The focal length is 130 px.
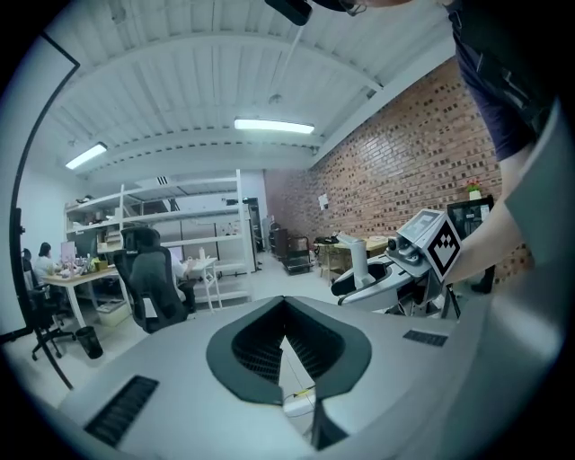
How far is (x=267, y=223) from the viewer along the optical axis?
7.15m

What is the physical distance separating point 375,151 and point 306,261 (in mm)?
2553

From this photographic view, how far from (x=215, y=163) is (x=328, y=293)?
3.09 meters

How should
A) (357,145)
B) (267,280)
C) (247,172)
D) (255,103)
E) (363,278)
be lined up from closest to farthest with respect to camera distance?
(363,278) → (255,103) → (357,145) → (267,280) → (247,172)

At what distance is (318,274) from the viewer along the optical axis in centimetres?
272.4

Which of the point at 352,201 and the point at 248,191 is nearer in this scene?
the point at 352,201

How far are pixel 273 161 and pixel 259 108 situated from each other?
112.8 cm

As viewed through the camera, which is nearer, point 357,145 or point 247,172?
point 357,145

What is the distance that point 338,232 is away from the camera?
99.35 inches

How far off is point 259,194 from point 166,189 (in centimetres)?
595.1

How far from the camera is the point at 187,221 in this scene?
299.2 centimetres

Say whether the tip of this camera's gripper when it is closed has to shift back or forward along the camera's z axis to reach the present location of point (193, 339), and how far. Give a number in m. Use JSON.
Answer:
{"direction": "back", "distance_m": 0.061}

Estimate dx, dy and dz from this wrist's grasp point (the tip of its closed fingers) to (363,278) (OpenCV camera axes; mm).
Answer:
(116, 29, 72)

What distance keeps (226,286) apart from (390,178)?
9.598 ft

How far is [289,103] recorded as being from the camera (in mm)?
1668

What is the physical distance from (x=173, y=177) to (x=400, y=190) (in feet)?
20.82

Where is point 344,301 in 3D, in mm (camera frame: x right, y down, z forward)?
(79, 98, 150)

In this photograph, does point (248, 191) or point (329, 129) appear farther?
point (248, 191)

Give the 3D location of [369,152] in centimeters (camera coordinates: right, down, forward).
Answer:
(125.9, -104.4, 162.0)

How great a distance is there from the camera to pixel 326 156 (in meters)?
2.56

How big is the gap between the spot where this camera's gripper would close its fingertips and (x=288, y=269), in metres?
2.88

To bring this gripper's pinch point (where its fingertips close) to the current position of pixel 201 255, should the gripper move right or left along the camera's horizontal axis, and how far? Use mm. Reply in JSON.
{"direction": "left", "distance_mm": 1023}

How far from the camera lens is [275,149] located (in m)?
2.72

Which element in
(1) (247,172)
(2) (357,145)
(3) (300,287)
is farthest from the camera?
(1) (247,172)

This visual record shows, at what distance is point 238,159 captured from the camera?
8.218 feet

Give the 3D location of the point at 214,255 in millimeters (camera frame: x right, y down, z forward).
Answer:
(-1707, 783, 3152)

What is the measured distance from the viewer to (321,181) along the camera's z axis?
286.0cm
